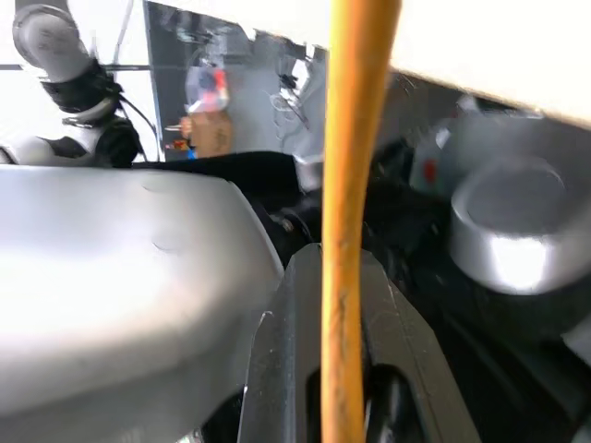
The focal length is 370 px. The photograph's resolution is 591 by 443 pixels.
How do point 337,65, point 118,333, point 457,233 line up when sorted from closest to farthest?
point 337,65 < point 118,333 < point 457,233

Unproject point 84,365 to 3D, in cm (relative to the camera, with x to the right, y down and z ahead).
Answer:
(-10.0, 7.0, 17.4)

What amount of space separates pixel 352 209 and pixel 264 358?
29 millimetres

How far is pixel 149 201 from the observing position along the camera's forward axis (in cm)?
25.9

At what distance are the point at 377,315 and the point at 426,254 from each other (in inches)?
9.37

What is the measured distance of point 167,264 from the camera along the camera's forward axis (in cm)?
22.0

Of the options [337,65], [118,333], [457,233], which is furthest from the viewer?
[457,233]

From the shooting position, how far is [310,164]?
0.433 metres

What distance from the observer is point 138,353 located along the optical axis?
18.5 cm

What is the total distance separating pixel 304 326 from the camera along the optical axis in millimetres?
64

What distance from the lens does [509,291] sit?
0.246 m

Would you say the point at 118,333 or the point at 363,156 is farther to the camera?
the point at 118,333

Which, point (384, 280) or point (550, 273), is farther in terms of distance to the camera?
point (550, 273)

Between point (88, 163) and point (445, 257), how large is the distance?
37.5 centimetres

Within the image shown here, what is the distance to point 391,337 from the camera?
0.209ft

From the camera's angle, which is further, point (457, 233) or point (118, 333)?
point (457, 233)

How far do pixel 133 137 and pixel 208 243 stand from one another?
25.3 centimetres

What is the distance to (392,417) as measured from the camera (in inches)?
2.36

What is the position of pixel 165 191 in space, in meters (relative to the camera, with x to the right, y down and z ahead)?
(-0.094, -0.023, 0.271)

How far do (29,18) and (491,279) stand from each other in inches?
16.17

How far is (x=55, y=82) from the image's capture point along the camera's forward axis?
339 millimetres

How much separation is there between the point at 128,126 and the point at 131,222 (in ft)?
0.742

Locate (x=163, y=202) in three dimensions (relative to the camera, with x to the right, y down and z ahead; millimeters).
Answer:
(-92, -14, 261)
